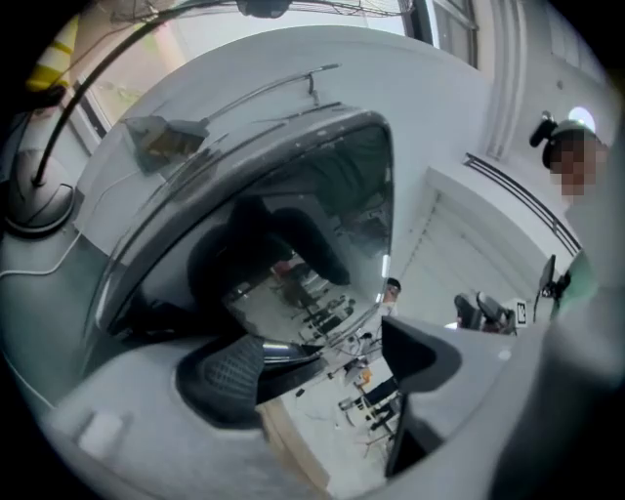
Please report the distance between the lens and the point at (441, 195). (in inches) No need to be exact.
59
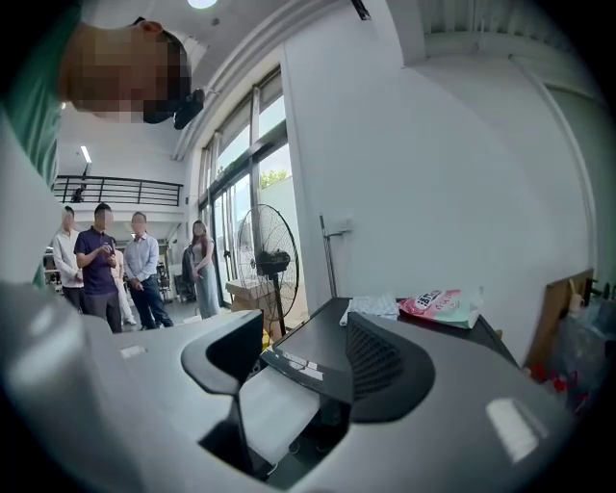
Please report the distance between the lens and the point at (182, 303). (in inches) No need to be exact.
115
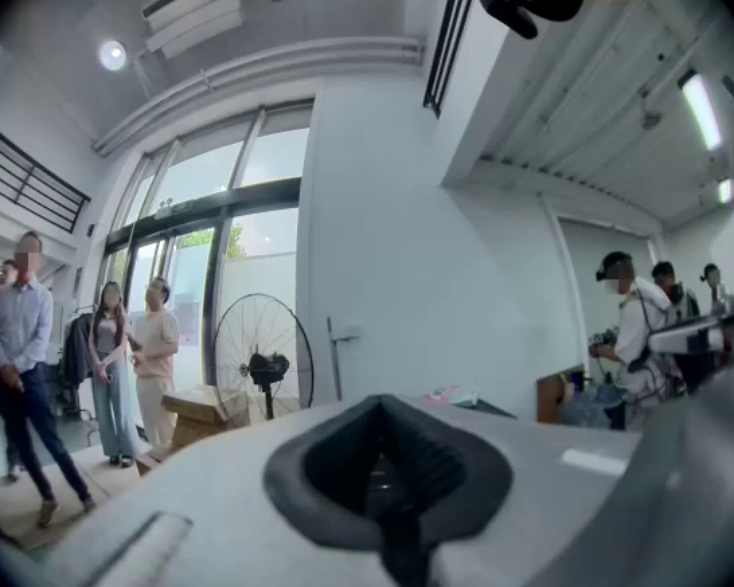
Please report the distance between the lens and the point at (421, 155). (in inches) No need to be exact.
60
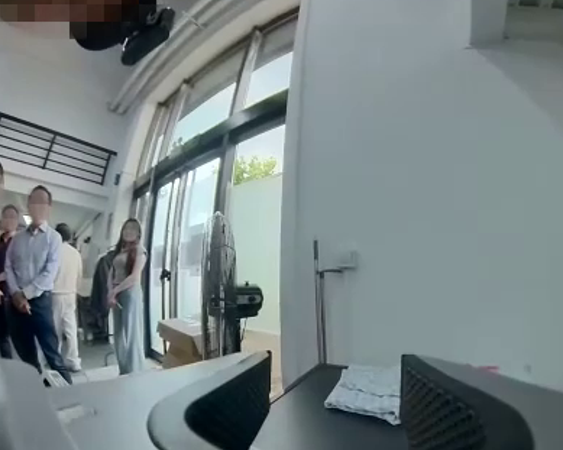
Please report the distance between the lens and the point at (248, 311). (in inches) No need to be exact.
37
